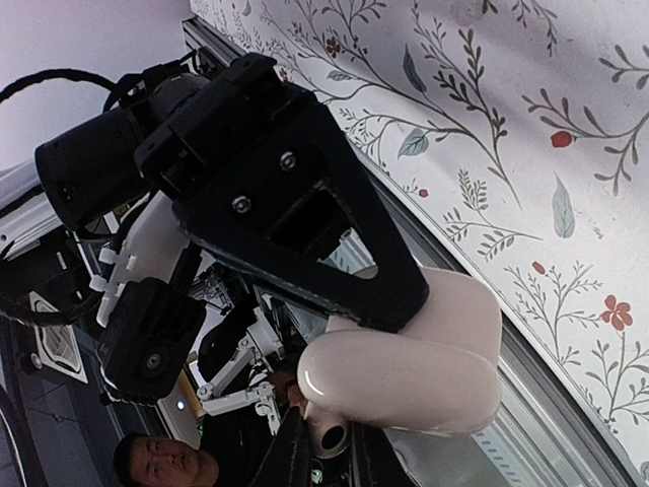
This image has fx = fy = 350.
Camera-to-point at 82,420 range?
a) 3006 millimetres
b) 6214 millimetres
a

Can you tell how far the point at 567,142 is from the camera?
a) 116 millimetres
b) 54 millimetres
a

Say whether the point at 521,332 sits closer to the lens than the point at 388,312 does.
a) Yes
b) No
b

